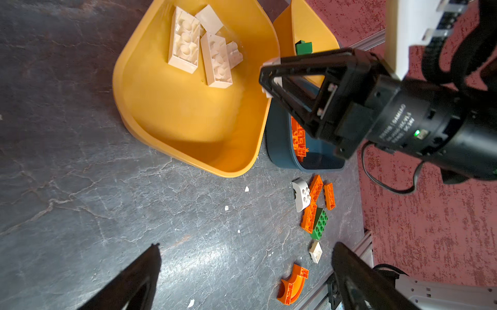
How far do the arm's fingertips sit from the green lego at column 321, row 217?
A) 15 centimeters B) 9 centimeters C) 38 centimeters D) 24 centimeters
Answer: C
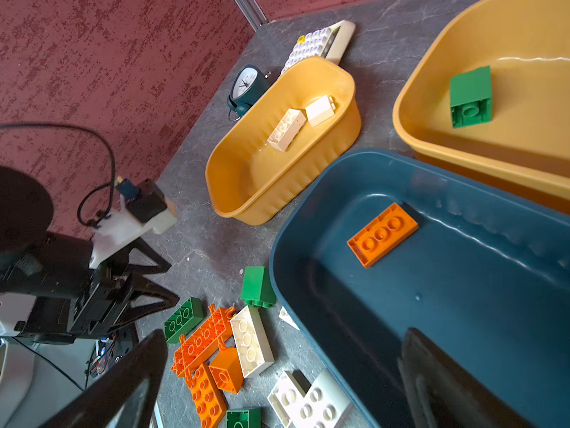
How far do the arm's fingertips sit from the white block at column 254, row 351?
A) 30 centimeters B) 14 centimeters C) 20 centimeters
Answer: C
